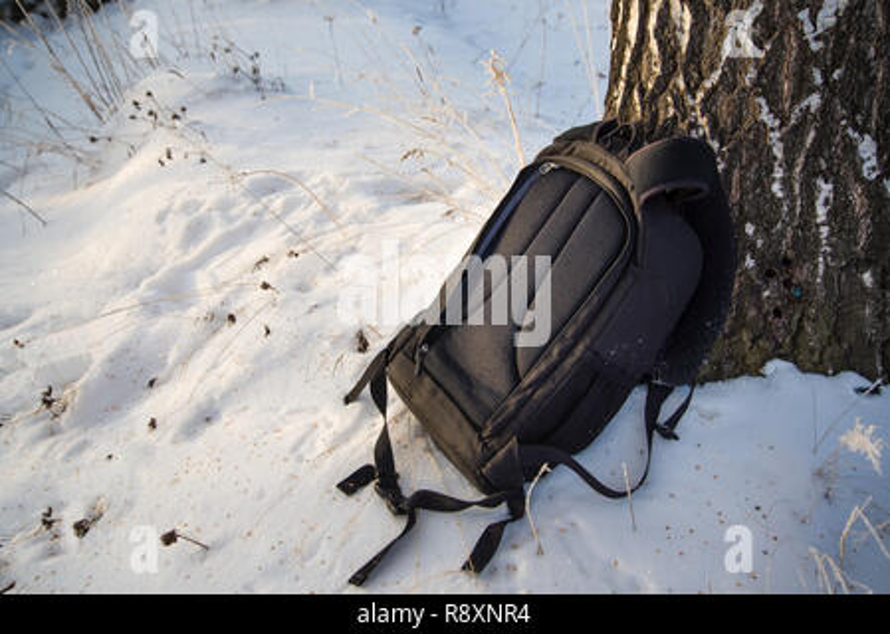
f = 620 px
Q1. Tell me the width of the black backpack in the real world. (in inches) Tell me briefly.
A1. Edge to edge, the black backpack spans 11 in.

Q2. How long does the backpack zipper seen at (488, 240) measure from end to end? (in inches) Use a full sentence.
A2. Tip to tip, the backpack zipper seen at (488, 240) measures about 11 in.

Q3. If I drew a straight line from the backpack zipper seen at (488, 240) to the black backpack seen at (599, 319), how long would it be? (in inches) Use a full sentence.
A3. The 3D distance between the backpack zipper seen at (488, 240) and the black backpack seen at (599, 319) comes to 7 in.

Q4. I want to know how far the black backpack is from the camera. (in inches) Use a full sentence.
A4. The camera sees the black backpack at a depth of 24 in.

